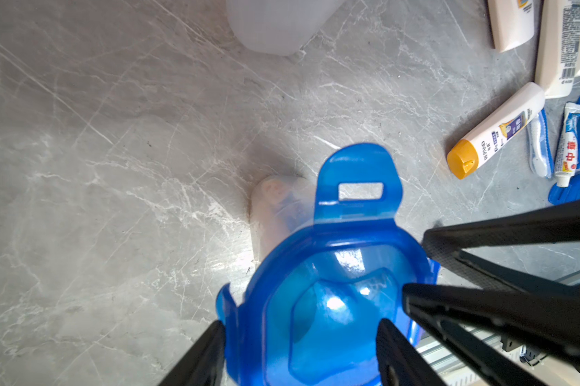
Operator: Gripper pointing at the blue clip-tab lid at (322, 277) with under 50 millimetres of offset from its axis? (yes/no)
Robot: yes
